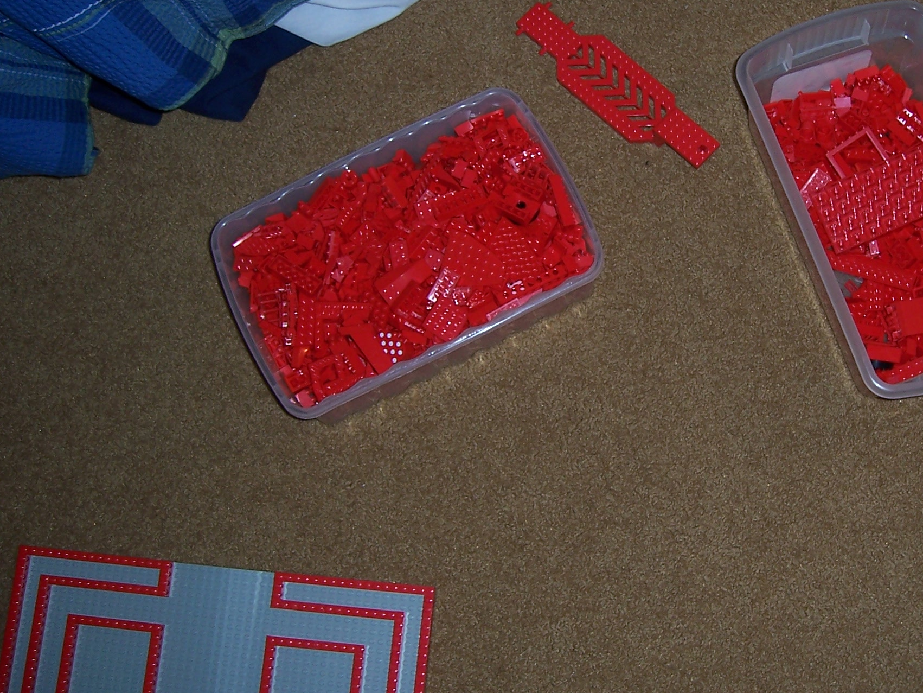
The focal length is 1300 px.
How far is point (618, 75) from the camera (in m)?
1.242
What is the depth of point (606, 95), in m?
1.242
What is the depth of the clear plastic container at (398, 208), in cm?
117.3
